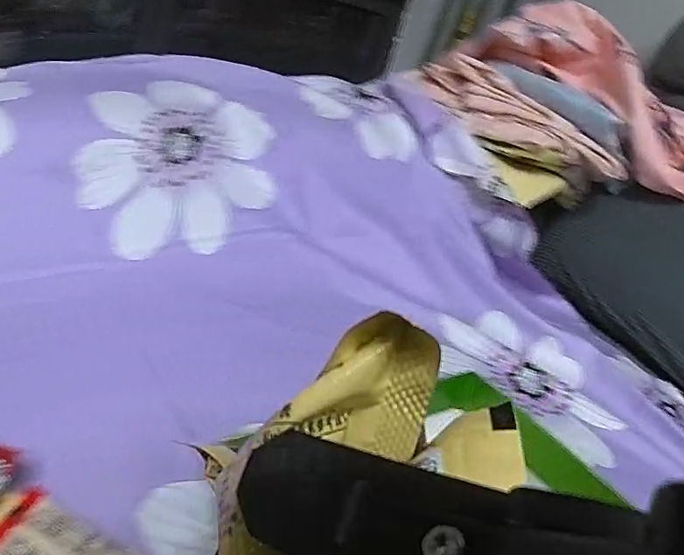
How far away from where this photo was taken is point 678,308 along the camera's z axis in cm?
67.2

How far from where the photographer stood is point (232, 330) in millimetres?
465

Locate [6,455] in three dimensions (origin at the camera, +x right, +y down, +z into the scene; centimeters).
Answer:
(-19.2, 8.9, 24.9)

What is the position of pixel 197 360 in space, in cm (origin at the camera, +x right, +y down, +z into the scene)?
(-11.7, 6.4, 41.9)

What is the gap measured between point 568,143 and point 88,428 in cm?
69.4

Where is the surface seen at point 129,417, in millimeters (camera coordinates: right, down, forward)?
(-150, 91, 345)

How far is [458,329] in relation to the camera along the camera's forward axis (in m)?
0.566

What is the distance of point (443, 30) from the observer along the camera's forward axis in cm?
126.7

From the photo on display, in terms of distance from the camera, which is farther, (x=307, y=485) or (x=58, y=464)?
(x=58, y=464)

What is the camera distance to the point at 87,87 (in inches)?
21.18

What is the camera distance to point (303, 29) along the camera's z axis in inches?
51.64

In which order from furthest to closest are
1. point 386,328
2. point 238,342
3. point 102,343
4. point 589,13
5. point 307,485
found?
point 589,13 → point 238,342 → point 102,343 → point 386,328 → point 307,485

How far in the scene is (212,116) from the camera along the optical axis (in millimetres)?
599

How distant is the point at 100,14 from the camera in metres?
1.004

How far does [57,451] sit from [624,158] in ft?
2.677

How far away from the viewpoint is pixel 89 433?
1.056 feet

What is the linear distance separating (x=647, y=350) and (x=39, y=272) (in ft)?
2.545

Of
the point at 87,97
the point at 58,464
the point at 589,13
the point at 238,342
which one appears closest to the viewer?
the point at 58,464

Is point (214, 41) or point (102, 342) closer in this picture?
point (102, 342)

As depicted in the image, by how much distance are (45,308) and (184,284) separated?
0.448 ft

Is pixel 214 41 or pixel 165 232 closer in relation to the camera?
pixel 165 232

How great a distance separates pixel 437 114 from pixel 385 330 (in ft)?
2.283

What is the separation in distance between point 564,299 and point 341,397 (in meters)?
0.765
